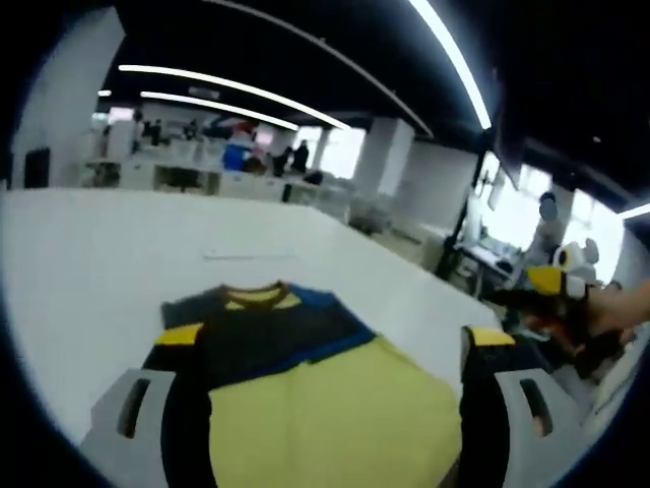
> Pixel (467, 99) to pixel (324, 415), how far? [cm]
399.2
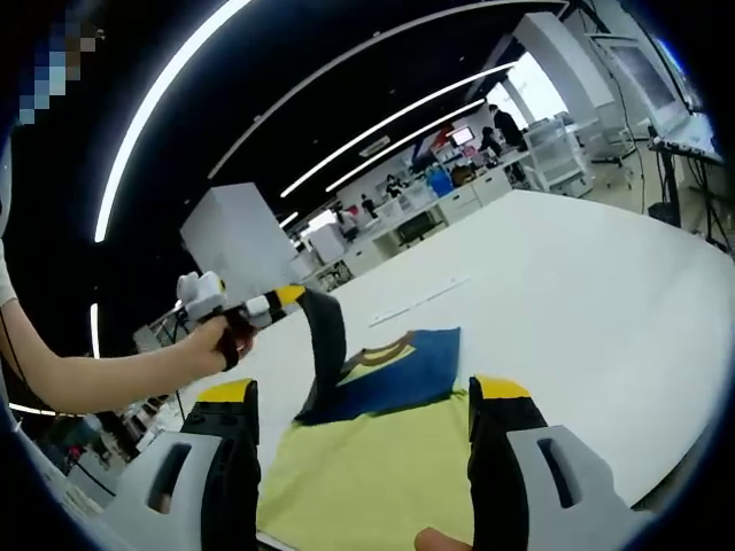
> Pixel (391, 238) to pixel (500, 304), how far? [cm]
292.0
